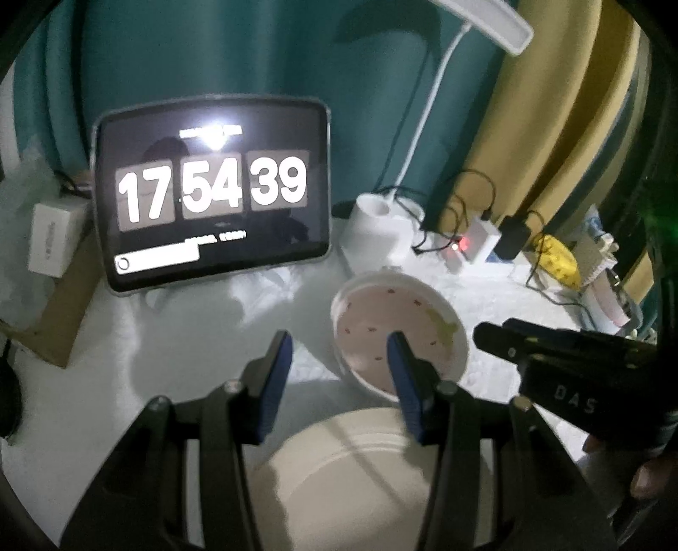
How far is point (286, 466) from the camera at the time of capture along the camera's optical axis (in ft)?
0.403

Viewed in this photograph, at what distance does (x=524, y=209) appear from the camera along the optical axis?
1.212 feet

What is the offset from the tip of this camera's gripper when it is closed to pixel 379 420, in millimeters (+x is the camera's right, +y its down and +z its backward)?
(29, 65, -25)

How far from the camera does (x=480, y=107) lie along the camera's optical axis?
0.903ft

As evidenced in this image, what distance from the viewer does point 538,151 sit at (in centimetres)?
24.9

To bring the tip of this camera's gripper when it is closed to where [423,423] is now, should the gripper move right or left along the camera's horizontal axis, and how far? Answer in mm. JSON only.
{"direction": "right", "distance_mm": 27}

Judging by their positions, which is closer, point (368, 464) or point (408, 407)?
point (408, 407)

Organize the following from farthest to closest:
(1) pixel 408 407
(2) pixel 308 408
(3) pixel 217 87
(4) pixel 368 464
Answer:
(3) pixel 217 87 → (2) pixel 308 408 → (4) pixel 368 464 → (1) pixel 408 407

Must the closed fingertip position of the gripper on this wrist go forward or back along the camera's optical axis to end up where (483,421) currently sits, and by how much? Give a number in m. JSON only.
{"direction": "back", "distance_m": 0.067}

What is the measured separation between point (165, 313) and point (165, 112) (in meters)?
0.188

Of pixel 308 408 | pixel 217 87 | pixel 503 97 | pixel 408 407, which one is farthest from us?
pixel 503 97

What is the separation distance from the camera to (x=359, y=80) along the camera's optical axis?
8.45 inches

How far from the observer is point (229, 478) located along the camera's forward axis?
0.042 m

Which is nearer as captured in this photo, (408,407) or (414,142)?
(408,407)

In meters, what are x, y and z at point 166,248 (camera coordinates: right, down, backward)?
(-0.158, -0.023, -0.204)

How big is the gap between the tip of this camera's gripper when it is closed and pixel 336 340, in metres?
0.044

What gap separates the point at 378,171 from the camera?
0.296 m

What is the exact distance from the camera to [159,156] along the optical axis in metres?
0.176

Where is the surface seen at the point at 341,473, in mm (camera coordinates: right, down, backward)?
(3, 139, -142)

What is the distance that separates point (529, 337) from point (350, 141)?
0.845 ft

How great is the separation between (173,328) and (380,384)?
192 millimetres

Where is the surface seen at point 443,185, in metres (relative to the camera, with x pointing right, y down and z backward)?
(0.170, -0.142, -0.380)

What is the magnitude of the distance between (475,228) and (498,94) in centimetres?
19.8

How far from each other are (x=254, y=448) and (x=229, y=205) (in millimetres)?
208

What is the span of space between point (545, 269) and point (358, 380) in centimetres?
45.3

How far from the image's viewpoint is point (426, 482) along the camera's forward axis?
5.69 inches

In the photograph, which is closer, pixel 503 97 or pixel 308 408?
pixel 308 408
